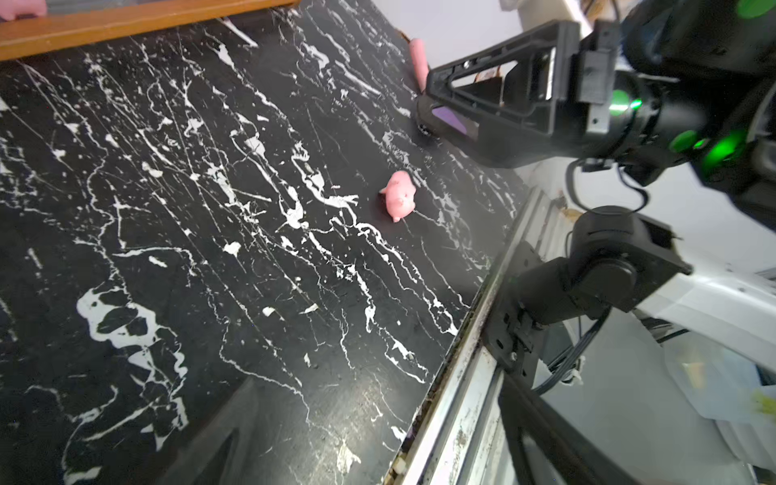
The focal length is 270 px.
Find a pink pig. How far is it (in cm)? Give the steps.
Location: (400, 189)
Opposite edges: (390, 178), (408, 213)
Span in the image = √((408 - 390)² + (213 - 178)²) = 39 px
True span ≈ 4.0 cm
Depth = focal length · true span / span in the image = 270 · 4.0 / 39 = 27.7 cm
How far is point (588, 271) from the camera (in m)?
0.24
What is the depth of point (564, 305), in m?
0.28
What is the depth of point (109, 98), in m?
0.20
